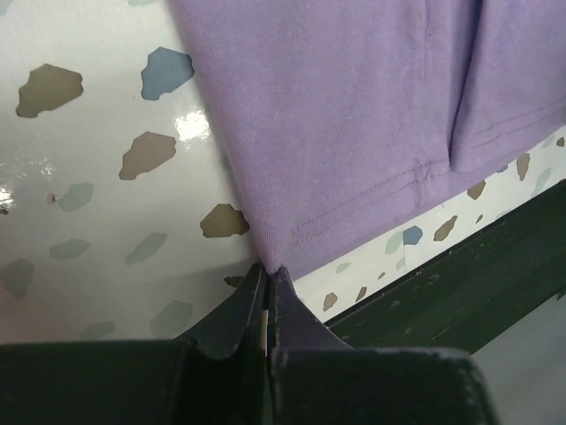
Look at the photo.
Q1. Tell me the distance from the viewpoint to the point at (317, 226).
A1. Approx. 152 mm

Q2. the depth at the point at (208, 72)?
A2. Approx. 109 mm

Q3. Depth reading at the point at (231, 145)?
A3. Approx. 122 mm

Q4. How far is the point at (208, 72) away from the point at (317, 226)?
A4. Approx. 76 mm

